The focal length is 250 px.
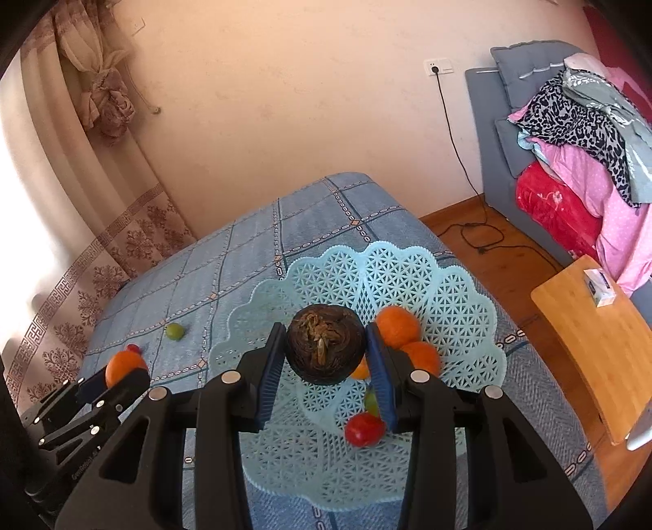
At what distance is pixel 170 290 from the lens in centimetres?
45.1

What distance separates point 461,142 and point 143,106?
1683 mm

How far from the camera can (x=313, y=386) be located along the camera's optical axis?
0.193m

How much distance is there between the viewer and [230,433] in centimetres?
5.3

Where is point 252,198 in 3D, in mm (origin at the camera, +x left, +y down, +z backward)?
(353, -347, -1190)

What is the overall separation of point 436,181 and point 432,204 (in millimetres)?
141

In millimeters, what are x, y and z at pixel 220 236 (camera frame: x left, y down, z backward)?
(243, -73, -556)

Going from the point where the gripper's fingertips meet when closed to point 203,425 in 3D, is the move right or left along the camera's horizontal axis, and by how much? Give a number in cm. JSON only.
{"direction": "left", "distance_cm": 3.4}

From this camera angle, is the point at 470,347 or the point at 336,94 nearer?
the point at 470,347

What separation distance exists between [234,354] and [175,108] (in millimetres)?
1207

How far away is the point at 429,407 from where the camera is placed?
0.061 metres

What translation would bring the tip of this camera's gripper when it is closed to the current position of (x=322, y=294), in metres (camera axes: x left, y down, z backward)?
(0.001, -0.010, -0.116)

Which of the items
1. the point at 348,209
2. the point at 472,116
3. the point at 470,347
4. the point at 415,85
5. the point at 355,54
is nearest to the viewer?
the point at 470,347

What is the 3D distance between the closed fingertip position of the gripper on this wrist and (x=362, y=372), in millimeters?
63

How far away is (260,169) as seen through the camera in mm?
1111

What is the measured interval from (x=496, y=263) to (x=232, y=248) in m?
1.196

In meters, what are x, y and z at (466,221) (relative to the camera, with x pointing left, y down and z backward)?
(-0.874, -0.281, -1.332)

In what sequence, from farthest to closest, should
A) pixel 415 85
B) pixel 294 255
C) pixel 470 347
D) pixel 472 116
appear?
pixel 472 116 → pixel 415 85 → pixel 294 255 → pixel 470 347

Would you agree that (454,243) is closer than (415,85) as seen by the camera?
No

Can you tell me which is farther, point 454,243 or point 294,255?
point 454,243

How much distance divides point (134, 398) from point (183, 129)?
1209 mm

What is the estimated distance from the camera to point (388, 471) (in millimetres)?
105

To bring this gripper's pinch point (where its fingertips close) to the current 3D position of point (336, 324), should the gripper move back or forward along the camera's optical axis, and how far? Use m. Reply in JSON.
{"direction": "back", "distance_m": 0.019}

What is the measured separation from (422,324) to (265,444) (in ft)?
0.507

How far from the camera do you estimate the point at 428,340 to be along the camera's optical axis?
0.604 ft

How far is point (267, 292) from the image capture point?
9.26 inches

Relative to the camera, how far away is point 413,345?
0.528ft
